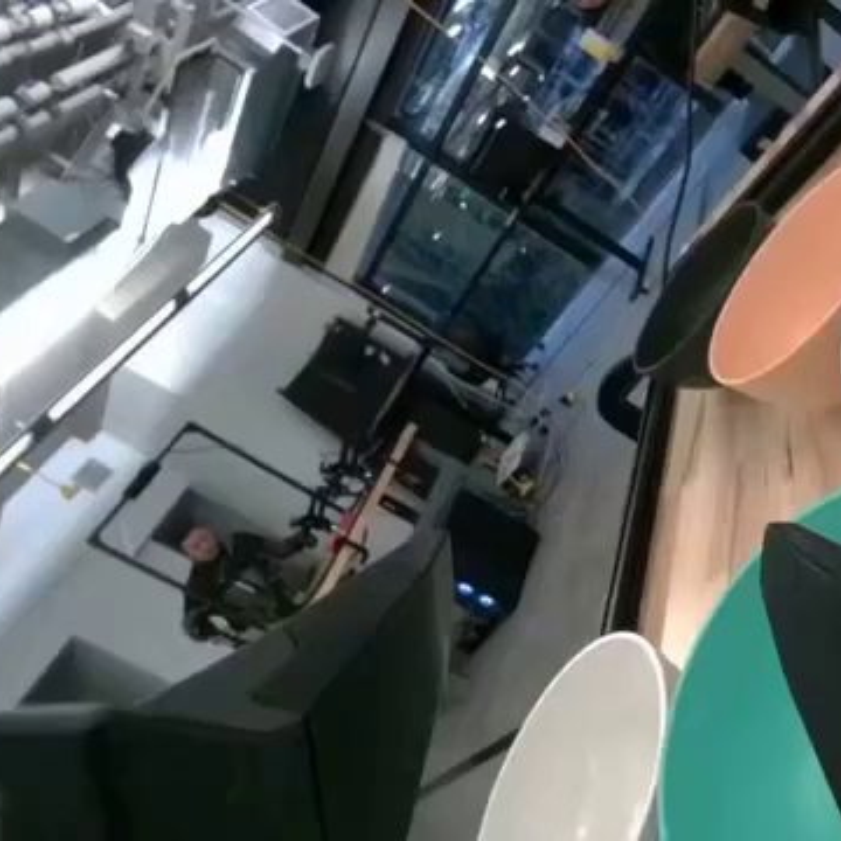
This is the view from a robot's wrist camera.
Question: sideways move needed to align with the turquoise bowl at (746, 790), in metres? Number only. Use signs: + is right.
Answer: +0.066

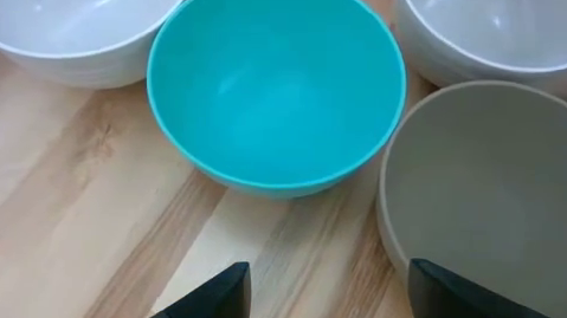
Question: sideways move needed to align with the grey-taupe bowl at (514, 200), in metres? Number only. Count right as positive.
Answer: +0.140

